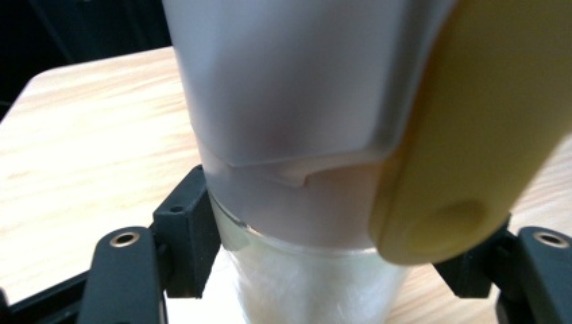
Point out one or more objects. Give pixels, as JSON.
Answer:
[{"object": "container", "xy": [290, 101]}]

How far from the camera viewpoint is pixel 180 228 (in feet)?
0.237
